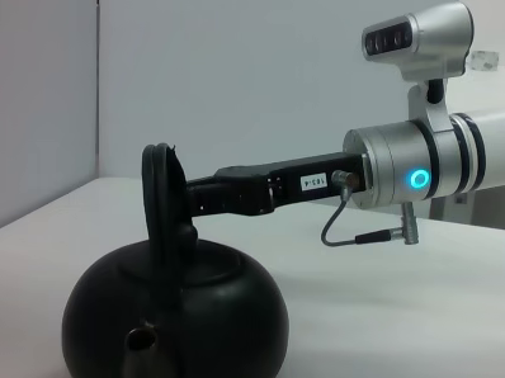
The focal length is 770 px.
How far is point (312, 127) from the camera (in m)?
0.876
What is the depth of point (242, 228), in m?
0.792
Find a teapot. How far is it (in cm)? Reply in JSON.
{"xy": [177, 339], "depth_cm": 40.0}
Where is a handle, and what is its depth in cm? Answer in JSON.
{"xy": [161, 199], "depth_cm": 43.1}
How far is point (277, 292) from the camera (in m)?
0.464
